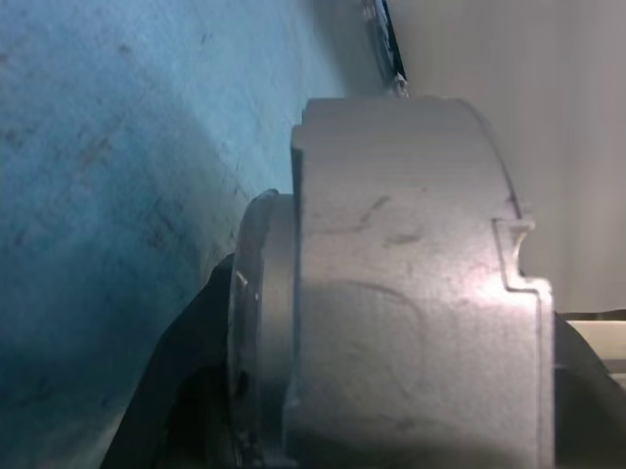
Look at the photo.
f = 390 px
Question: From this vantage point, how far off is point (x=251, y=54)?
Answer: 17.2 cm.

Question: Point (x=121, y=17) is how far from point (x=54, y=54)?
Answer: 2.8 cm.

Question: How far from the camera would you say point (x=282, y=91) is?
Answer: 19.4 cm.

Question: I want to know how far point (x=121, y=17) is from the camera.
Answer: 10.5 cm.

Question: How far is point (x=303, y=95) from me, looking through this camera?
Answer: 22.0 cm.

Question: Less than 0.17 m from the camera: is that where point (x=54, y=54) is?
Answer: Yep.

